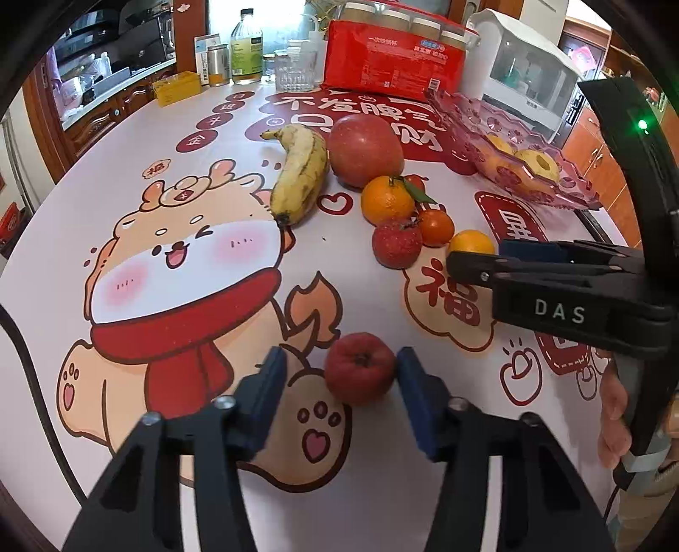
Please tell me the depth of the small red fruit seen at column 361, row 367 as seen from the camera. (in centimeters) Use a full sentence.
From the lens, the small red fruit seen at column 361, row 367 is about 10.6 cm away.
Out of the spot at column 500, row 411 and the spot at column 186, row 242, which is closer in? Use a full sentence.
Comparing the spot at column 500, row 411 with the spot at column 186, row 242, the nearer to the camera is the spot at column 500, row 411.
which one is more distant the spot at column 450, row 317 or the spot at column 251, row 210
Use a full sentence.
In this photo, of the spot at column 450, row 317 and the spot at column 251, row 210, the more distant one is the spot at column 251, row 210.
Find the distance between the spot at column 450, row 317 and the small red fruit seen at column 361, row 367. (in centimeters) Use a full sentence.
The distance of the spot at column 450, row 317 from the small red fruit seen at column 361, row 367 is about 8.4 cm.
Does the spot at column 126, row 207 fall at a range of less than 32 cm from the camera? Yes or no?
yes
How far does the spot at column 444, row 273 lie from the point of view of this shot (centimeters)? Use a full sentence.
Seen from the camera, the spot at column 444, row 273 lies at a depth of 17.8 cm.
